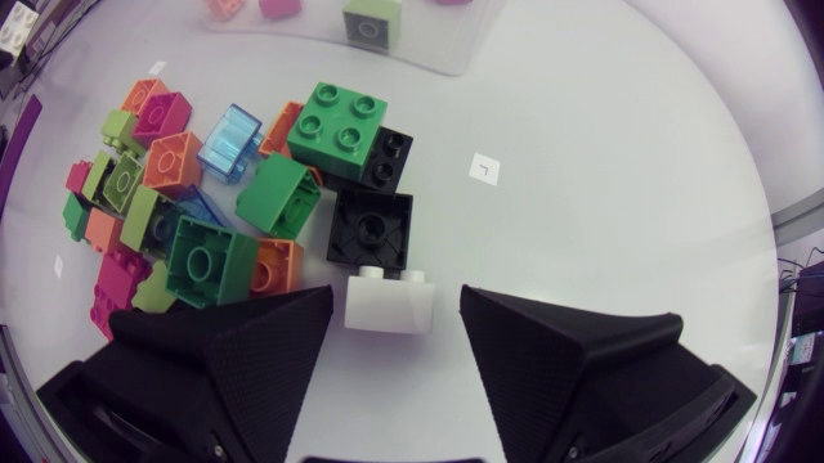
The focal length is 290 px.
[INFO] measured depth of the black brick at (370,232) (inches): 4.8
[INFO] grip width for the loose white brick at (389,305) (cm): 2.0
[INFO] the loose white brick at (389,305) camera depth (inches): 4.0
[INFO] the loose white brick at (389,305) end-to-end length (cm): 3.1
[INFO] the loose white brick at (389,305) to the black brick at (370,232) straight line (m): 0.033
